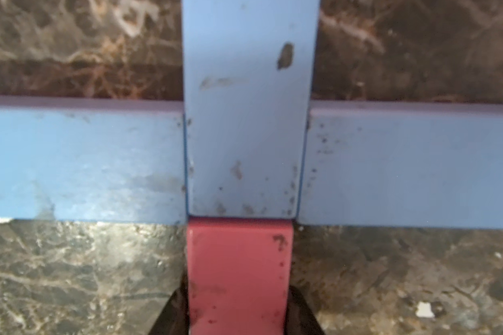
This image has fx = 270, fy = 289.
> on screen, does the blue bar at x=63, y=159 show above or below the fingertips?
The blue bar at x=63, y=159 appears above the fingertips in the image.
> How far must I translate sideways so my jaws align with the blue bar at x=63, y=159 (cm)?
That's 4.2 centimetres left.
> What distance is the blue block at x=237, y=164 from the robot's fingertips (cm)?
Around 5.5 centimetres to the blue block at x=237, y=164.
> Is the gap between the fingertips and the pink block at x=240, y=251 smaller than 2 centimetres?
No
